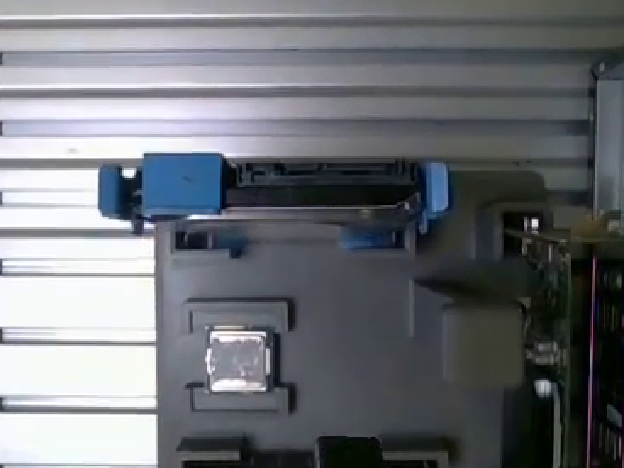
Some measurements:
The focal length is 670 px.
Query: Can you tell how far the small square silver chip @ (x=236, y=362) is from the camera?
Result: around 358 mm
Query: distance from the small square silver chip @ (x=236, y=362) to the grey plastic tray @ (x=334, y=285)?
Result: around 68 mm
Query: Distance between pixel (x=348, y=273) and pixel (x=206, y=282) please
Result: around 79 mm
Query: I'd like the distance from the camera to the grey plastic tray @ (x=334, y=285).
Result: around 369 mm
